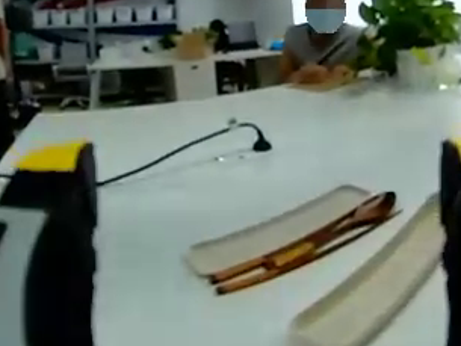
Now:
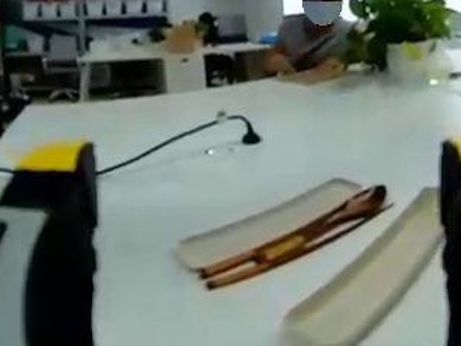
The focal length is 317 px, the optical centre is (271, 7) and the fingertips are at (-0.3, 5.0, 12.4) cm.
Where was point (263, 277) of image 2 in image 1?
[272, 282]
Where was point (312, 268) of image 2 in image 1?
[320, 274]
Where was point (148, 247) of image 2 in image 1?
[157, 252]
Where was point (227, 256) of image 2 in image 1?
[237, 262]
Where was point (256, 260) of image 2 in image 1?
[265, 266]
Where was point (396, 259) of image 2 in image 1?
[404, 264]
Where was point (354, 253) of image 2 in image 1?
[362, 258]
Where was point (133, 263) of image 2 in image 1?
[144, 268]
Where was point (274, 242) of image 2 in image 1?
[283, 248]
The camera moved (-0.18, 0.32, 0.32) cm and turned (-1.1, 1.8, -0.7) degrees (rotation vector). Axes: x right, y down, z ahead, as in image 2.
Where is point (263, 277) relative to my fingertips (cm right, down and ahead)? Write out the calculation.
Match in image 1: (272, 282)
Lens distortion: too large to triangulate
Depth ~ 20.9 cm
Right of the camera ~ -0.7 cm
Down from the camera ~ 24.4 cm
From the fingertips = (right, down, depth) - fingertips = (-0.7, 24.4, 20.9) - (-0.3, 5.0, 12.4) = (-0.4, 19.4, 8.5) cm
Is that point where the fingertips would close? no
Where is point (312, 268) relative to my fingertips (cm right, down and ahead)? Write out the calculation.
Match in image 1: (320, 274)
Lens distortion: too large to triangulate
Depth ~ 21.8 cm
Right of the camera ~ 3.8 cm
Down from the camera ~ 24.2 cm
From the fingertips = (right, down, depth) - fingertips = (3.8, 24.2, 21.8) - (-0.3, 5.0, 12.4) = (4.1, 19.2, 9.4) cm
Is that point where the fingertips would close? no
